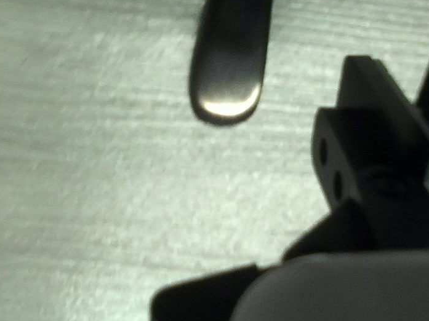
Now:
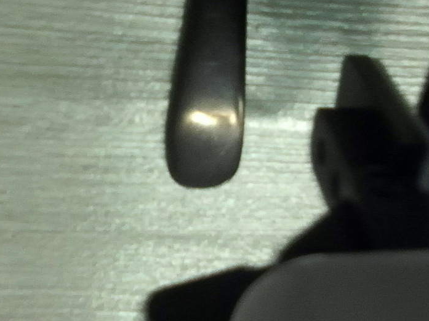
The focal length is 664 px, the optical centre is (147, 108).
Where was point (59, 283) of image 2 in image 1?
[78, 216]
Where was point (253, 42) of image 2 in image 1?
out of view
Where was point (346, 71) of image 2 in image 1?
on the gripper
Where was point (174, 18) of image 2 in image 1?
out of view
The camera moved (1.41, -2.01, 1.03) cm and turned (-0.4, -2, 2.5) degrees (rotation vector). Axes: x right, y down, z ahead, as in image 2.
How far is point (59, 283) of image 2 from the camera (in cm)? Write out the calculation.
Match in image 1: (78, 216)
Lens distortion: small
Corrected for the turn = (78, 216) rotated by (0.4, 2, -2.5) degrees = (106, 213)
Shift in y = 213 - 283 = -70 px
Pixels from centre = 213 - 108 = 105 px
Depth = (focal length * move down - pixels from centre * move ahead) / shift = (664 * (-2.01) - 105 * 1.03) / (-70) = (-1334.64 - 108.15) / (-70) = -1442.79 / (-70) = 20.6 cm
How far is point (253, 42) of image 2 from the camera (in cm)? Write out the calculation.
Match in image 1: out of view, so can't triangulate
Estimated depth ~ 17.0 cm
